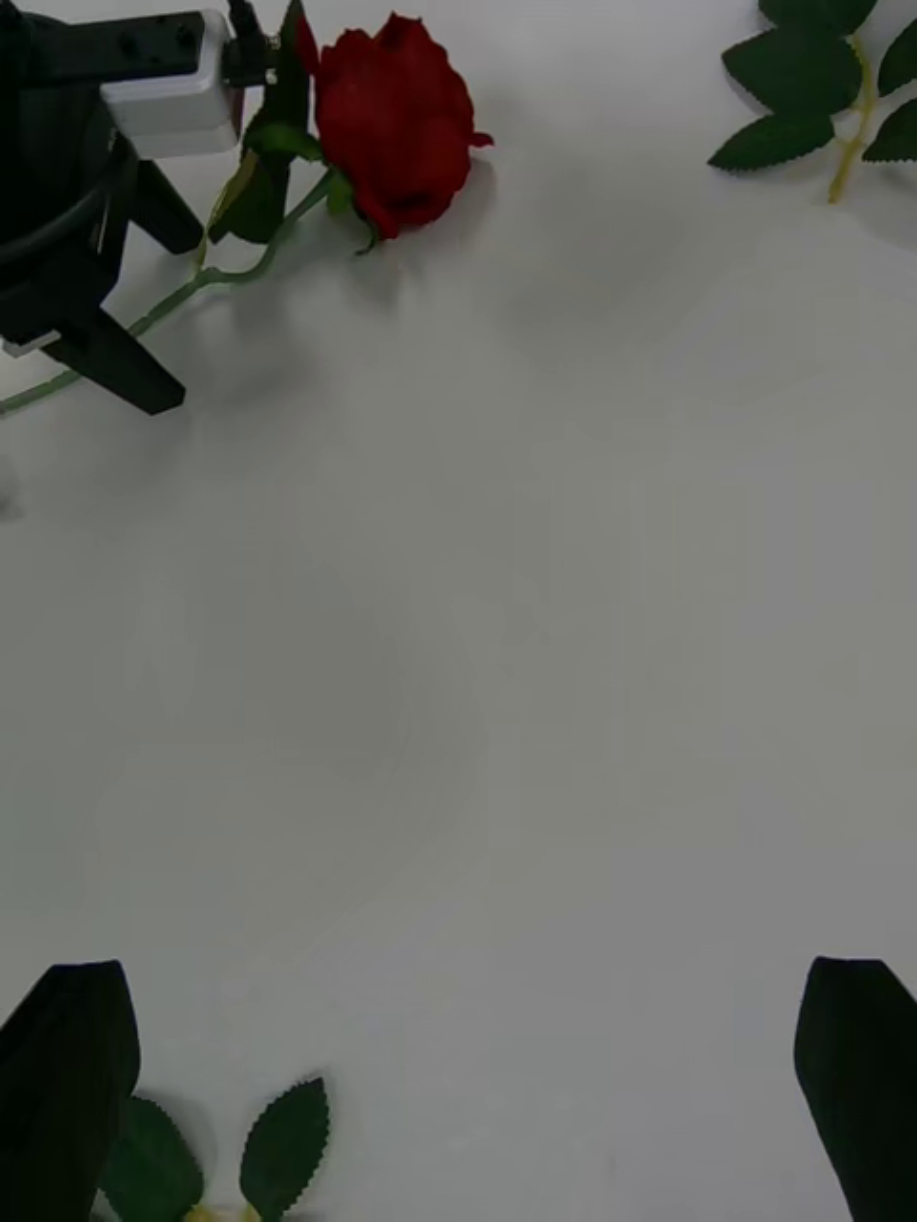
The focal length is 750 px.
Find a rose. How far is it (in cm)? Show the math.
Location: (392, 115)
Edges: (330, 162), (463, 82)
Span in pixels = √((463 - 330)² + (162 - 82)²) = 155 px
Real span ≈ 6.5 cm
Depth = focal length × real span / span in pixels = 750 × 6.5 / 155 = 31.5 cm
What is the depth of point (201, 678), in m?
0.322
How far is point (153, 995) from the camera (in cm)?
29.5
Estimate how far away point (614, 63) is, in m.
0.335
